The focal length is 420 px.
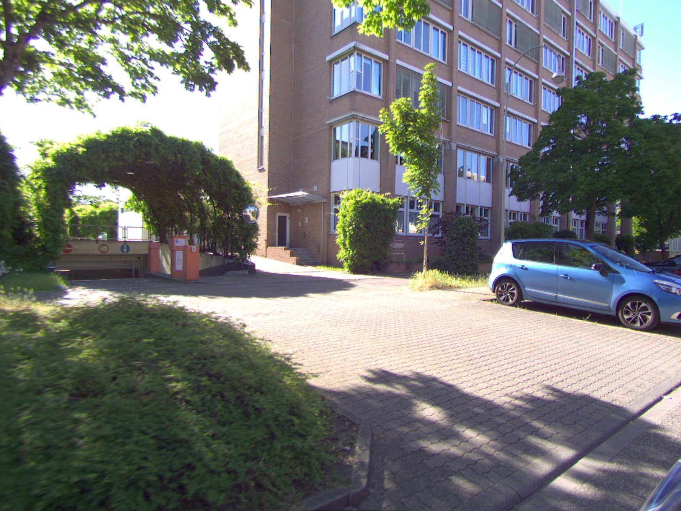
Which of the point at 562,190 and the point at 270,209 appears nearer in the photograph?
the point at 562,190

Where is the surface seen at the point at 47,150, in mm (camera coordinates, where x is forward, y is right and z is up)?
(14950, -10176, 3528)

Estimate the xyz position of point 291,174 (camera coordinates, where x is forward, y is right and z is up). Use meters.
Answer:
(25.85, -2.99, 4.76)

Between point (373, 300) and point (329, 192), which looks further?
point (329, 192)

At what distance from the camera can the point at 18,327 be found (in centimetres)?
360

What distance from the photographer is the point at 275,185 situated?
2520cm

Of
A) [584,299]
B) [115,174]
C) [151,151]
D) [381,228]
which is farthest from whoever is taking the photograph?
[115,174]

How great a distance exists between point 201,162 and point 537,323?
14125 millimetres

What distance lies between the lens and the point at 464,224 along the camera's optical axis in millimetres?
18615

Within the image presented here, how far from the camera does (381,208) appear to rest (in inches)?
689

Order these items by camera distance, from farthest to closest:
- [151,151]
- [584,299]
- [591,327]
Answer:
[151,151]
[584,299]
[591,327]

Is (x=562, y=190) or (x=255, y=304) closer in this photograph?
(x=255, y=304)

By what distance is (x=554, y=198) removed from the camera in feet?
71.6

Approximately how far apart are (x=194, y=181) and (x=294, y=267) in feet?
19.3

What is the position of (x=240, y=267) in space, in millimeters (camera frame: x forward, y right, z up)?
(18356, -4292, -478)

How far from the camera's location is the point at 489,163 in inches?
1175

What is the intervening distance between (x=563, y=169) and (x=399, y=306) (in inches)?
543

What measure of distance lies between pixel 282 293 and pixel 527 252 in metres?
5.75

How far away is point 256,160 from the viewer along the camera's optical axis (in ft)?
85.2

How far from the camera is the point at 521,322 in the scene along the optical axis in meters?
7.55

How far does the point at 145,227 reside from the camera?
2887cm

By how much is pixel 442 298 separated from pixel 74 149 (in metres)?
12.5

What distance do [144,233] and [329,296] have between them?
2653 cm
